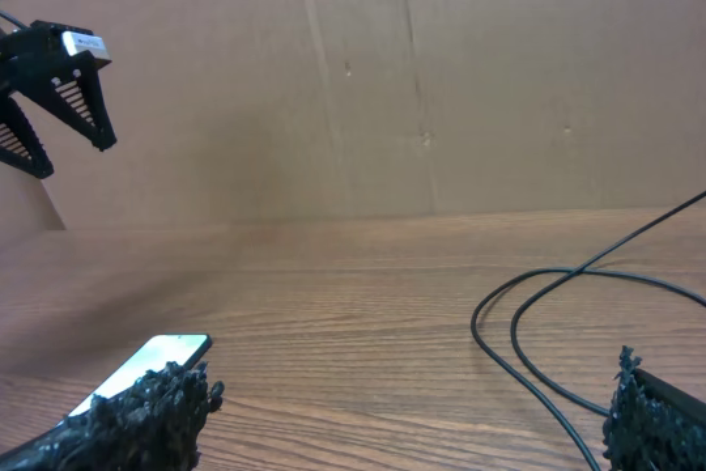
To center on the phone at (182,348), the arm must translate left.
From the lens, the phone at (182,348) is about 43 cm away.
